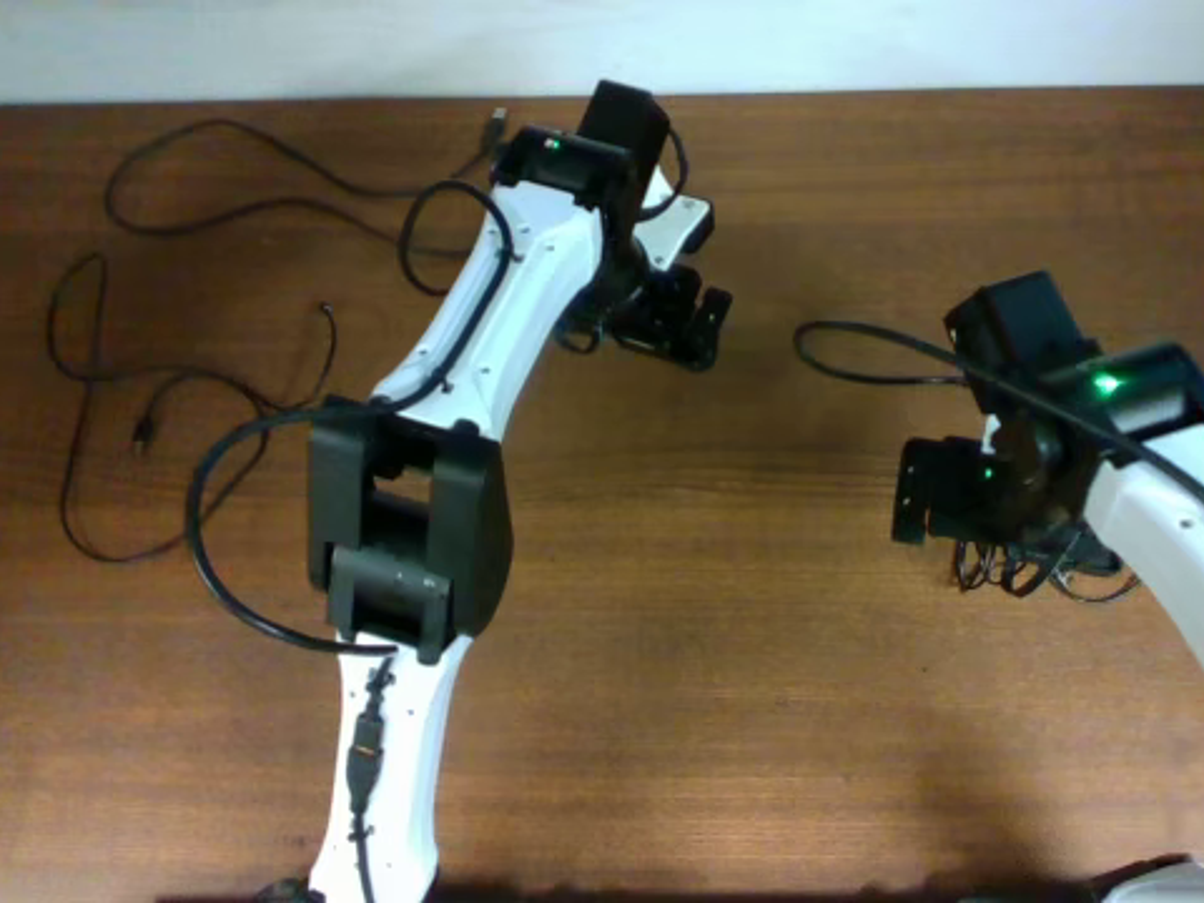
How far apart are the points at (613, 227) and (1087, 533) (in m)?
0.344
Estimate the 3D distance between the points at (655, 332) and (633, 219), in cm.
12.4
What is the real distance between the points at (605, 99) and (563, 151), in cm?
9.8
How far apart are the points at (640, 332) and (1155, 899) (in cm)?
48.3
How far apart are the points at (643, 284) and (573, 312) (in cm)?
7.1
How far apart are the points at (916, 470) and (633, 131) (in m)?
0.286
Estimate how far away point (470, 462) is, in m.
0.543
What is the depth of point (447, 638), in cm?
59.5
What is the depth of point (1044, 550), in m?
0.695
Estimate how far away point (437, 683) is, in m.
0.622
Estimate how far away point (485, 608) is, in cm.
60.5
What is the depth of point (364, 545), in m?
0.582
